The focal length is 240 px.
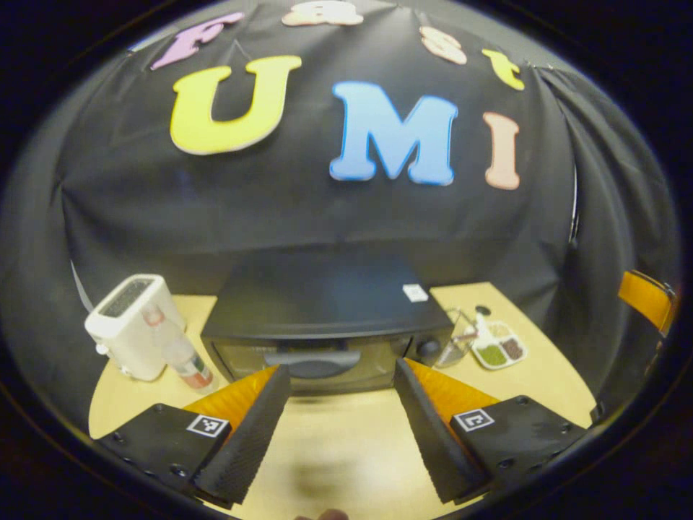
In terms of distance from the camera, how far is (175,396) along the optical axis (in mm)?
258

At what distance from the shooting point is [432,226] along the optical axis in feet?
2.151

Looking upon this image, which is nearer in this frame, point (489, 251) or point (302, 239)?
point (302, 239)

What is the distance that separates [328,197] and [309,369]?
0.473 m

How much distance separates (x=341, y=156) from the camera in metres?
0.528

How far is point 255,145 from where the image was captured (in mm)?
474

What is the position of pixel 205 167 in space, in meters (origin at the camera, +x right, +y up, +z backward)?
(-0.355, 0.271, -0.465)

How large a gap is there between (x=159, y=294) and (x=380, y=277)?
448 millimetres

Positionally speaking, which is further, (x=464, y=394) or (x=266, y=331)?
(x=266, y=331)

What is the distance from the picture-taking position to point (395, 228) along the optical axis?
644 millimetres

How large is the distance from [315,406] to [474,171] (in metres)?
0.773

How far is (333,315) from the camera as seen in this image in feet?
0.917

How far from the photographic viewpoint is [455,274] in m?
0.759

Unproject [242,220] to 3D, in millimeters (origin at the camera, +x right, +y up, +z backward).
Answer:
(-270, 119, -554)

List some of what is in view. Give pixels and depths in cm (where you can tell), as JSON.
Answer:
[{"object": "condiment dish", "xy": [499, 346], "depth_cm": 39.6}, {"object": "wooden counter", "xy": [341, 440], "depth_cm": 23.8}, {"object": "white toaster", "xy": [133, 325]}]

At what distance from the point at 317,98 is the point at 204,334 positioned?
24.26 inches

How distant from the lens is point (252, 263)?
1.369 feet

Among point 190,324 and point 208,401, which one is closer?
point 208,401
